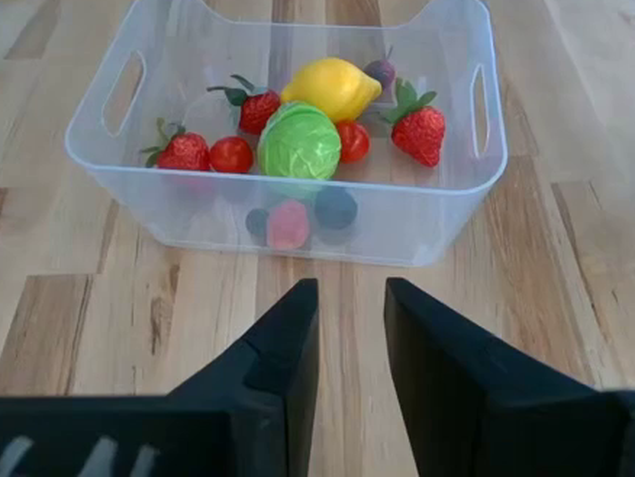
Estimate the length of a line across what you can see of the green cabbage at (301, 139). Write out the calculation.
Physical size ≈ 4.4 cm
Opposite edges: (260, 136), (340, 142)
Size in pixels = √((340 − 260)² + (142 − 136)²) = 80 px
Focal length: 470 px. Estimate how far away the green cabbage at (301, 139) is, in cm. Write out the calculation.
Depth = focal length × physical size / size in pixels = 470 × 4.4 / 80 = 25.9 cm
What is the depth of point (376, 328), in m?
0.244
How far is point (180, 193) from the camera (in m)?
0.219
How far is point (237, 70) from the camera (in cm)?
33.8
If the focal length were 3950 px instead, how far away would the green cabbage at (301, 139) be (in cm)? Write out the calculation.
Depth = focal length × physical size / size in pixels = 3950 × 4.4 / 80 = 217.2 cm
